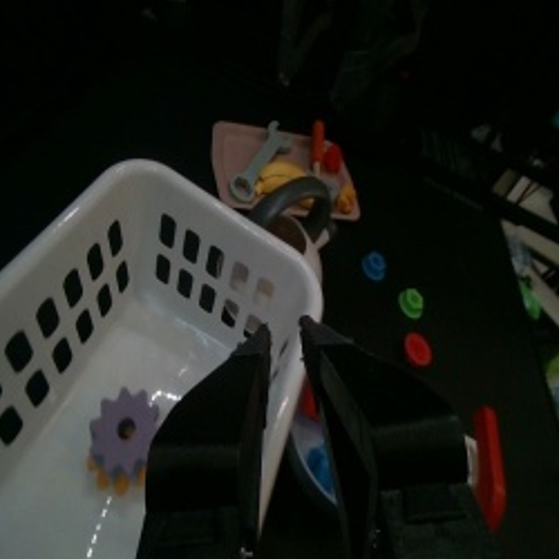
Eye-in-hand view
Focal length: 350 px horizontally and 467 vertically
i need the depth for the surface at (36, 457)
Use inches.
about 11.3 in
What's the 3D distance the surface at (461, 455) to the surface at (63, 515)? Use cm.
about 31.3 cm
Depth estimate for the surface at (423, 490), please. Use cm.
about 7.1 cm
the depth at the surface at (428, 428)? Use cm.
about 7.2 cm
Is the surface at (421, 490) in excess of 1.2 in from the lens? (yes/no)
yes
